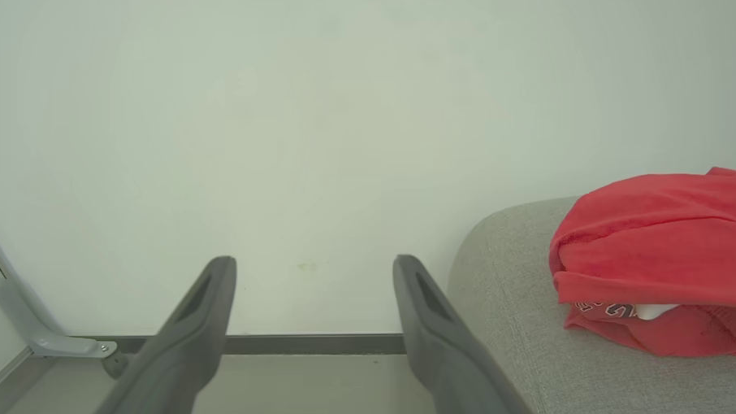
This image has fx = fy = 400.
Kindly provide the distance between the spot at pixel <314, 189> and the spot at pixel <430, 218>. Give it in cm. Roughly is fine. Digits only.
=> 17
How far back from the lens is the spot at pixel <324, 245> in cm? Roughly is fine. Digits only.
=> 63
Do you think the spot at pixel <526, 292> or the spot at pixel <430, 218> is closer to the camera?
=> spot at pixel <526, 292>
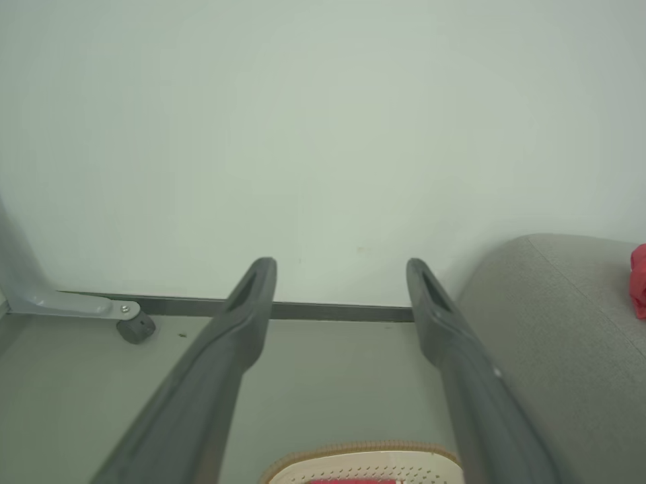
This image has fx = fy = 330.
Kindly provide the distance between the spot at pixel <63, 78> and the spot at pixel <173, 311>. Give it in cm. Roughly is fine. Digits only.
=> 43
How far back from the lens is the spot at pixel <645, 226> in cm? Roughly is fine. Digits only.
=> 69
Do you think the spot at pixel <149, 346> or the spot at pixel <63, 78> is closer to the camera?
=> spot at pixel <63, 78>
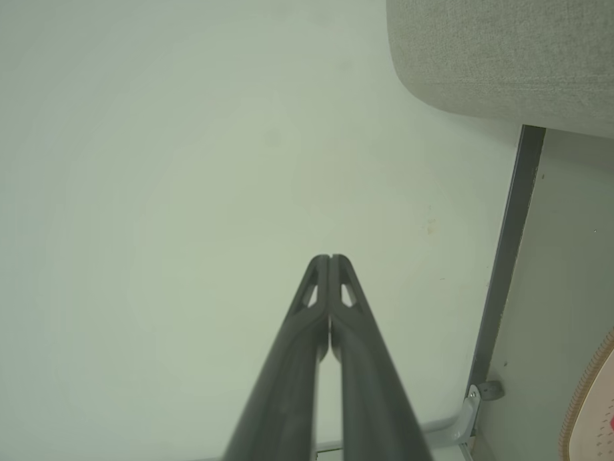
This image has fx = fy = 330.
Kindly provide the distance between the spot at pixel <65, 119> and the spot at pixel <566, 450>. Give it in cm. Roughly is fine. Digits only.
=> 83
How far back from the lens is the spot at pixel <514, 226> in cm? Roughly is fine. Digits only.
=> 63
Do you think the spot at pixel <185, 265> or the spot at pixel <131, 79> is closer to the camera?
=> spot at pixel <131, 79>
